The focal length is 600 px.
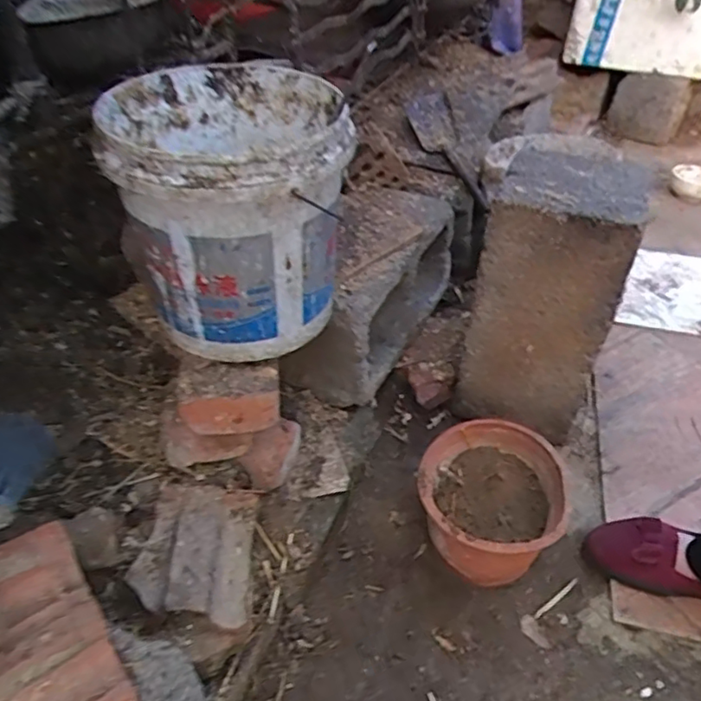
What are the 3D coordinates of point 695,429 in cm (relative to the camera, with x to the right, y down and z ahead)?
(53.4, 12.3, 93.1)

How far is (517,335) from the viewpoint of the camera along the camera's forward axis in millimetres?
835

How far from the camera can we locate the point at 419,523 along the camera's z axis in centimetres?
83.8

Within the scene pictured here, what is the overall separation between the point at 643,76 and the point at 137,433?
1.723 metres

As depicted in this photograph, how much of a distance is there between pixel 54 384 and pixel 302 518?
0.386 m

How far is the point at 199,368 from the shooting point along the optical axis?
709mm

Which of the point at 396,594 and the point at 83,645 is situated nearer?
the point at 83,645

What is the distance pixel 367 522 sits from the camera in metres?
0.831

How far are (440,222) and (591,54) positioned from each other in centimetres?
112.4

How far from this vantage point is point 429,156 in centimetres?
118.5

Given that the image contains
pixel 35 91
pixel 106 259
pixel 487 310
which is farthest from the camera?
pixel 106 259

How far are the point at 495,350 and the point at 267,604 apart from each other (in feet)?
1.498

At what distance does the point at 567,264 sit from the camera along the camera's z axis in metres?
0.745

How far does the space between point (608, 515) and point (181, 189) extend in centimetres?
68.7

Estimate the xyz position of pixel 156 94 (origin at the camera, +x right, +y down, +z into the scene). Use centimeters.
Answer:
(-21.9, -28.9, 68.0)

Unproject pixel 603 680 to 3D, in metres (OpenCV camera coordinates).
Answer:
(0.288, 0.376, 0.685)

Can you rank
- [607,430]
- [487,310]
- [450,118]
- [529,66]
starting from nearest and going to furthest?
[487,310]
[607,430]
[450,118]
[529,66]

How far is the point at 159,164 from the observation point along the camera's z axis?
1.742 feet

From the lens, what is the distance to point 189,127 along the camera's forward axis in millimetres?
725

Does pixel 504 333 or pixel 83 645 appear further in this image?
pixel 504 333

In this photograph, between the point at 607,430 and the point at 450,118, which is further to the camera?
the point at 450,118

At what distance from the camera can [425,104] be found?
1.219 meters

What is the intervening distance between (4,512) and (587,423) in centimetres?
80.6
